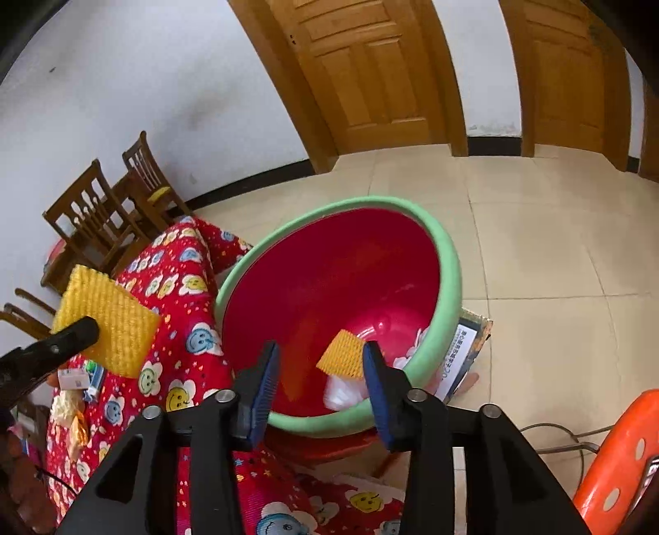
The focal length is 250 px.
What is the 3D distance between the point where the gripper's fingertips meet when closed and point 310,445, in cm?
12.8

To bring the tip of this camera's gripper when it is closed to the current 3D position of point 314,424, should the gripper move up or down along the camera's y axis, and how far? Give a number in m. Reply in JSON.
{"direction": "down", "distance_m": 0.060}

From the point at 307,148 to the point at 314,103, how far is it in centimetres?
33.1

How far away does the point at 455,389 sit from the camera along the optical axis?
1.086 ft

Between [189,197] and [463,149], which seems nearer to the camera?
[463,149]

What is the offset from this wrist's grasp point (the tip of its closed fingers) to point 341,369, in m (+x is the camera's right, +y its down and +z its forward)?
(0.025, 0.096, 0.237)

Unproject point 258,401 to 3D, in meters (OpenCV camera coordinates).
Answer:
(-0.022, 0.040, 0.077)

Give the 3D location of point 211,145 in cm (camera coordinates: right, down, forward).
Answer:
(-84.1, -102.3, 158.1)

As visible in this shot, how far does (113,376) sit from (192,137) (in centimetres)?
196.0

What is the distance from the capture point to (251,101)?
1251 mm

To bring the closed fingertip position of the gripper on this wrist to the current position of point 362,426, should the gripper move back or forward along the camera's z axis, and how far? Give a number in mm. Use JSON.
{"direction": "forward", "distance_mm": 19}

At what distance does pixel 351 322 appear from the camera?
42.8 centimetres

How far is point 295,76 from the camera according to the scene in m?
1.163

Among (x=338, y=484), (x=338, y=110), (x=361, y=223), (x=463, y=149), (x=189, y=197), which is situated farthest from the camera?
(x=189, y=197)

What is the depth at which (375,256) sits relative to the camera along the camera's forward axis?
321mm

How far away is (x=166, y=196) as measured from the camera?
1.454m

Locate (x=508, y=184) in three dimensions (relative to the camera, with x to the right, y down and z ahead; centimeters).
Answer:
(89.1, -46.5, 91.9)

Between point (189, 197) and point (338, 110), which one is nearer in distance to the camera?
point (338, 110)

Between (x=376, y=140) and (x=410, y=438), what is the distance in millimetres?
1777

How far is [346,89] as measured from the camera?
125.6 centimetres

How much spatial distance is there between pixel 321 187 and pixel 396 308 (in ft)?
4.078

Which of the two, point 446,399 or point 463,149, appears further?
point 463,149

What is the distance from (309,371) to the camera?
1.237ft

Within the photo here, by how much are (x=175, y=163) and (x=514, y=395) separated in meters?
2.578

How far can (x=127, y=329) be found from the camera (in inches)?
5.09

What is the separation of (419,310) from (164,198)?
1758 millimetres

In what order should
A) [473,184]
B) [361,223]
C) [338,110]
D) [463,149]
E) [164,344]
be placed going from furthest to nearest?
1. [338,110]
2. [463,149]
3. [473,184]
4. [361,223]
5. [164,344]
